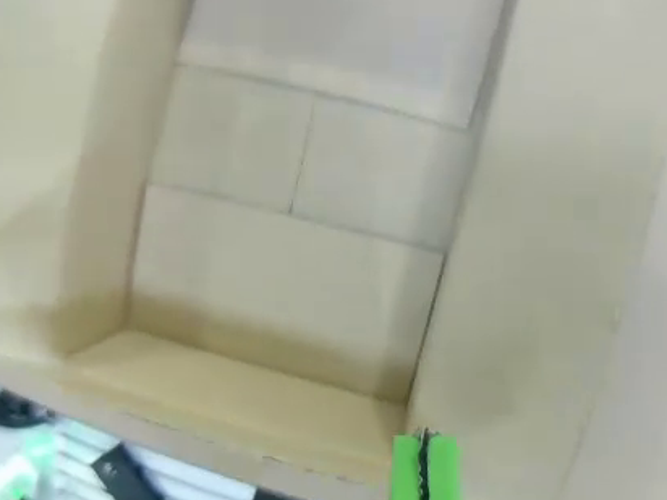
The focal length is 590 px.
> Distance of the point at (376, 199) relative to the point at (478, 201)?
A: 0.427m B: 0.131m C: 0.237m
B
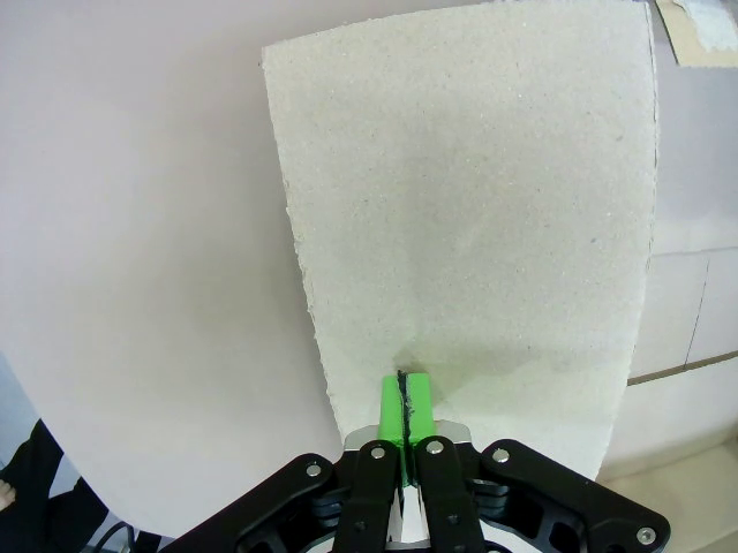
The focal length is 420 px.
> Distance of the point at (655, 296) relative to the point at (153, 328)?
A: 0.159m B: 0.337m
B
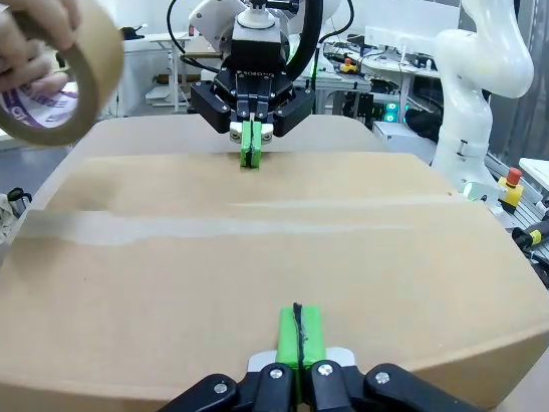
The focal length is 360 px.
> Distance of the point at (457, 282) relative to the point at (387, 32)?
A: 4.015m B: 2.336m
B
